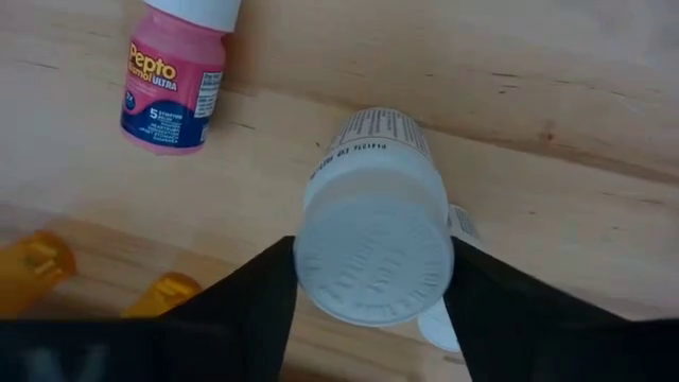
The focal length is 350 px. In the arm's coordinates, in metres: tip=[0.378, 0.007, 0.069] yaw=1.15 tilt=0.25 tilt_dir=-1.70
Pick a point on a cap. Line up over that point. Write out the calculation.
Cap: at (375, 261)
Going straight down, the gripper lands at: (373, 254)
Error right in the picture ≈ 0.002 m
Error up in the picture ≈ 0.010 m (as if seen from straight overhead; perspective puts the point's pixel below the landing spot)
Picture right, in the arm's axes = (cos(yaw), sin(yaw)) = (cos(1.15), sin(1.15)) = (0.408, 0.913)
Picture up, in the arm's axes = (-sin(yaw), cos(yaw)) = (-0.913, 0.408)
Move = error right × picture right + error up × picture up = 0.002 × (0.408, 0.913) + 0.010 × (-0.913, 0.408) = (-0.008, 0.006) m
New position = tip + move = (0.378, 0.007) + (-0.008, 0.006) = (0.370, 0.013) m
Distance to move = √((-0.008)² + 0.006²) = 0.010 m
Already lined up (within 0.02 m)? 0.010 < 0.02, so yes
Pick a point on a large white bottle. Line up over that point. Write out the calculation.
Large white bottle: at (371, 228)
Going straight down, the gripper lands at: (373, 254)
Error right in the picture ≈ 0.001 m
Error up in the picture ≈ 0.019 m
Picture right, in the arm's axes = (cos(yaw), sin(yaw)) = (cos(1.15), sin(1.15)) = (0.408, 0.913)
Picture up, in the arm's axes = (-sin(yaw), cos(yaw)) = (-0.913, 0.408)
Move = error right × picture right + error up × picture up = 0.001 × (0.408, 0.913) + 0.019 × (-0.913, 0.408) = (-0.017, 0.009) m
New position = tip + move = (0.378, 0.007) + (-0.017, 0.009) = (0.361, 0.016) m
Distance to move = √((-0.017)² + 0.009²) = 0.019 m
Already lined up (within 0.02 m)? 0.019 < 0.02, so yes
